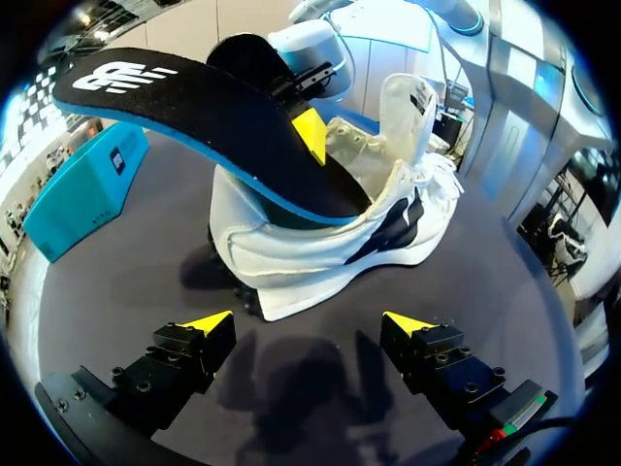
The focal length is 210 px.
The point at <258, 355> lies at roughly 0.143 metres from the camera.
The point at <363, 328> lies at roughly 0.158 metres from the camera.
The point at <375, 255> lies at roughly 0.176 metres from the camera.
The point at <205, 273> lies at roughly 0.191 metres from the camera.
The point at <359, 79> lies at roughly 1.828 metres from the camera.
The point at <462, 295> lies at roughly 0.170 metres from the camera.
